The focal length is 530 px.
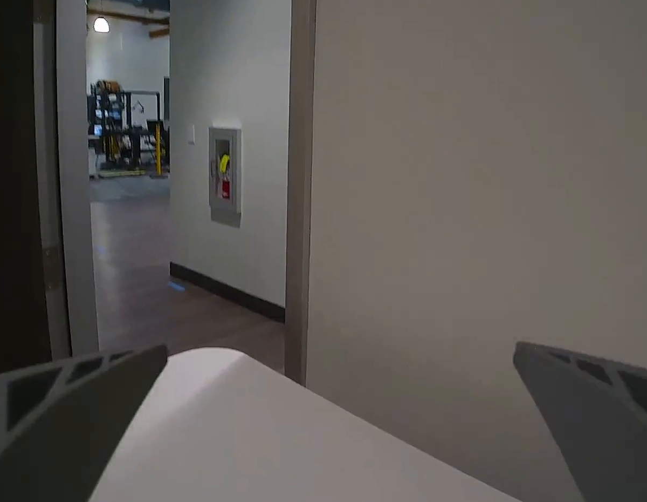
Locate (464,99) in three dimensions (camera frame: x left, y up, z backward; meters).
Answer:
(-0.118, 0.125, -0.424)

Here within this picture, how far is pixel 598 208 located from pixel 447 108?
0.15m

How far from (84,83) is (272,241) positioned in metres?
1.93

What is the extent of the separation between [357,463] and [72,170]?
3.751 ft

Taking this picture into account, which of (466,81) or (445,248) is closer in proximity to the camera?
(466,81)

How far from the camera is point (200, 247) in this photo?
3721 millimetres

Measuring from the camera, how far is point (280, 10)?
2.73 metres

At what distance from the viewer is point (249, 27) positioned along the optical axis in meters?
2.93

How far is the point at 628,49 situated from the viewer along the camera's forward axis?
327mm

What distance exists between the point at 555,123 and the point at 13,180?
3.857ft

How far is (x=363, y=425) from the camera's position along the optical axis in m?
0.44

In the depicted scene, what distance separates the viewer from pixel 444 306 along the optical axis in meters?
0.47

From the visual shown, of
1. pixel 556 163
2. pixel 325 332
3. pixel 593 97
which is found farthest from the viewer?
pixel 325 332

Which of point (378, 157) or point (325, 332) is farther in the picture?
point (325, 332)

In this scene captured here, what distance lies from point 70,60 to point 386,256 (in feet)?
3.51

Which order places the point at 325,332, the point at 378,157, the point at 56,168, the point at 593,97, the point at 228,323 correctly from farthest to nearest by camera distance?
the point at 228,323 → the point at 56,168 → the point at 325,332 → the point at 378,157 → the point at 593,97

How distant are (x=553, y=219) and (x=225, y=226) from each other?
3.18 m

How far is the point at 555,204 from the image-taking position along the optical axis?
386 mm

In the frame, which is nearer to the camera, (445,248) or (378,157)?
(445,248)

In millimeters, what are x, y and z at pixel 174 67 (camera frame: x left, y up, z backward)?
(1054, 1282, -3584)

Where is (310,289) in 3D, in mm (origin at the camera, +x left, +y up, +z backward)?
(15, -46, -606)

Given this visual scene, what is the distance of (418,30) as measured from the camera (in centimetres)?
44.4

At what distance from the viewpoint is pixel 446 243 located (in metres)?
0.46
